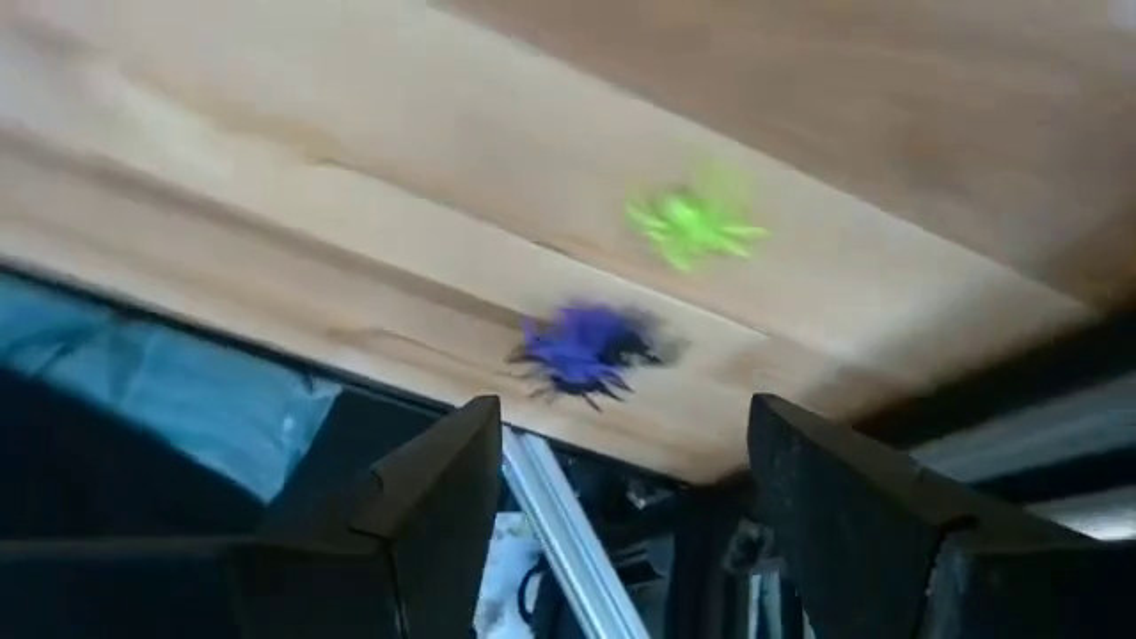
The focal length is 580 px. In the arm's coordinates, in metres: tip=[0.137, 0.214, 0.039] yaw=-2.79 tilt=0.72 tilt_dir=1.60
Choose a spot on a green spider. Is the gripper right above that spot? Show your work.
Green spider: pixel (691, 226)
Spot straight below the gripper: (679, 233)
Error right in the picture ≈ 0.002 m
Error up in the picture ≈ 0.002 m
Picture right, in the arm's axes = (cos(yaw), sin(yaw)) = (cos(-2.79), sin(-2.79)) = (-0.939, -0.344)
Picture up, in the arm's axes = (-sin(yaw), cos(yaw)) = (0.344, -0.939)
Move = error right * picture right + error up * picture up = 0.002 * (-0.939, -0.344) + 0.002 * (0.344, -0.939) = (-0.001, -0.003) m
New position = tip + move = (0.137, 0.214) + (-0.001, -0.003) = (0.136, 0.211) m
Length of the move = sqrt((-0.001)^2 + (-0.003)^2) = 0.003 m
Lined up (within 0.02 m)? 0.003 < 0.02, so yes
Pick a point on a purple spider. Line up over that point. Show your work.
Purple spider: pixel (583, 347)
Spot straight below the gripper: (679, 233)
Error right in the picture ≈ -0.021 m
Error up in the picture ≈ -0.053 m
Picture right, in the arm's axes = (cos(yaw), sin(yaw)) = (cos(-2.79), sin(-2.79)) = (-0.939, -0.344)
Picture up, in the arm's axes = (-sin(yaw), cos(yaw)) = (0.344, -0.939)
Move = error right * picture right + error up * picture up = -0.021 * (-0.939, -0.344) + (-0.053) * (0.344, -0.939) = (0.001, 0.057) m
New position = tip + move = (0.137, 0.214) + (0.001, 0.057) = (0.138, 0.271) m
Length of the move = sqrt(0.001^2 + 0.057^2) = 0.057 m
Already lined up (within 0.02 m)? 0.057 >= 0.02, so no
